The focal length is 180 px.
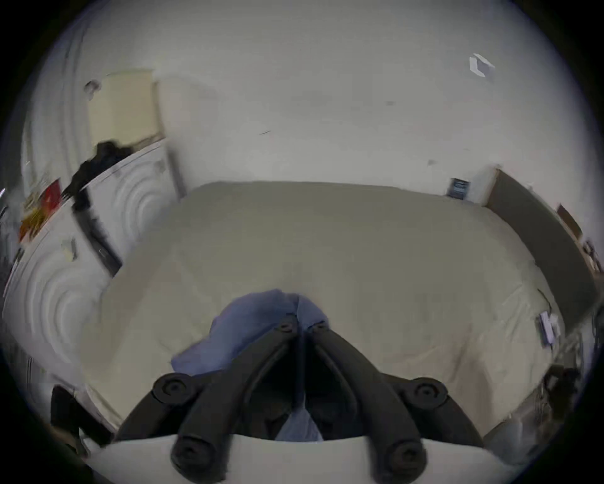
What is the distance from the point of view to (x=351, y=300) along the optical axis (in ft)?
1.30

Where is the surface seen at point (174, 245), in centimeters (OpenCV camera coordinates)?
(-46.6, 1.2, 54.3)

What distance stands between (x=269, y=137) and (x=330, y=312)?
0.89 metres

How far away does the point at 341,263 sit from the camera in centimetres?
48.3

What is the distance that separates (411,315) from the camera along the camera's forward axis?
35.2cm

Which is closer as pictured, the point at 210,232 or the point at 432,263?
the point at 432,263

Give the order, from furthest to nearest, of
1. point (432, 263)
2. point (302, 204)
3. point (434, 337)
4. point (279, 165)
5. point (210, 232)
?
point (279, 165), point (302, 204), point (210, 232), point (432, 263), point (434, 337)

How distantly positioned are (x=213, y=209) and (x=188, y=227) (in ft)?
0.48

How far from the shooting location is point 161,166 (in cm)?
74.9

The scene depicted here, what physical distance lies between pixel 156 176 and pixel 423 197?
151.0 cm

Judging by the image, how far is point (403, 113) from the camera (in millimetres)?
678

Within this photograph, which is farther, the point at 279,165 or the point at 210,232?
the point at 279,165

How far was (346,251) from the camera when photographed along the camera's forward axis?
521 millimetres

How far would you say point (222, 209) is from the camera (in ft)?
2.37

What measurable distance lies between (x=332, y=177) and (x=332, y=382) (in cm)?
101.8

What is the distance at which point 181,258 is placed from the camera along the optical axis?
49.6cm

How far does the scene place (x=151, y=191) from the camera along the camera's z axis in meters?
0.71

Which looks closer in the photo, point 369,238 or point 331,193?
point 369,238

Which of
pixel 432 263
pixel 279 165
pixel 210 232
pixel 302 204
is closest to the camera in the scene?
pixel 432 263

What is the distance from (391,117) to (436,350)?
1002 millimetres

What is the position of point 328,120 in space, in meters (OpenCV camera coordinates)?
(0.132, -0.621, 0.765)

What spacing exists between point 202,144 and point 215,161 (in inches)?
5.41

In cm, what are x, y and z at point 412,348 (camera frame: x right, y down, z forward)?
(23.8, 22.9, 29.4)
